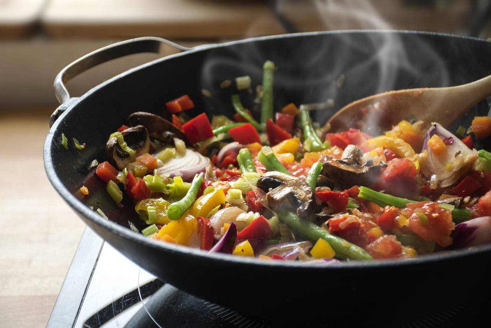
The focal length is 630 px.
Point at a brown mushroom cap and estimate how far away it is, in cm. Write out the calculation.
Position in the image: (157, 126)
Edge pixels: (129, 115), (188, 141)
Apparent size = sqrt((188 - 129)^2 + (141 - 115)^2) = 64 px
Real size: about 4.9 cm
Distance from the camera = focal length * real size / apparent size = 630 * 4.9 / 64 = 48.2 cm
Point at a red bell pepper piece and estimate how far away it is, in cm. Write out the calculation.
Position in the image: (256, 229)
Edge pixels: (237, 236), (269, 225)
Apparent size = sqrt((269 - 237)^2 + (236 - 225)^2) = 34 px
Real size: about 2.0 cm
Distance from the camera = focal length * real size / apparent size = 630 * 2.0 / 34 = 37.1 cm
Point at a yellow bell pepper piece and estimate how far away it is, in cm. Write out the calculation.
Position in the image: (394, 146)
Edge pixels: (368, 139), (415, 153)
Apparent size = sqrt((415 - 368)^2 + (153 - 139)^2) = 49 px
Real size: about 3.6 cm
Distance from the camera = focal length * real size / apparent size = 630 * 3.6 / 49 = 46.3 cm
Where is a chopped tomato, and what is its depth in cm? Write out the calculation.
Position in the image: (384, 248)
Edge pixels: (365, 249), (401, 246)
Apparent size = sqrt((401 - 365)^2 + (249 - 246)^2) = 36 px
Real size: about 2.1 cm
Distance from the camera = focal length * real size / apparent size = 630 * 2.1 / 36 = 36.8 cm
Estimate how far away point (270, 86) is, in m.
0.540
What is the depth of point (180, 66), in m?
0.506
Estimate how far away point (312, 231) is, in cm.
37.7
